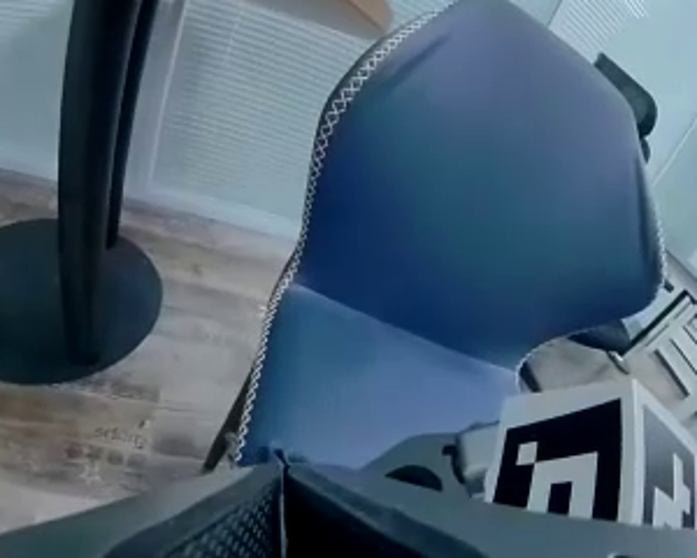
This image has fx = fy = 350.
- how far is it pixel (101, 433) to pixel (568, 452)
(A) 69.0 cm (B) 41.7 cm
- A
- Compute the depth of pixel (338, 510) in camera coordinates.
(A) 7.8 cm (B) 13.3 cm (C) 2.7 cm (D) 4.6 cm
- A
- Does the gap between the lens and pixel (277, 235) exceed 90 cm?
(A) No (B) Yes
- B
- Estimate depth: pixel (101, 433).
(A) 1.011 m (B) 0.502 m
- B
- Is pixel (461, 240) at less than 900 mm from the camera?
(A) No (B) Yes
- B
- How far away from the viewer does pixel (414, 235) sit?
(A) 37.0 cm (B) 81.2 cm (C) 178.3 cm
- A
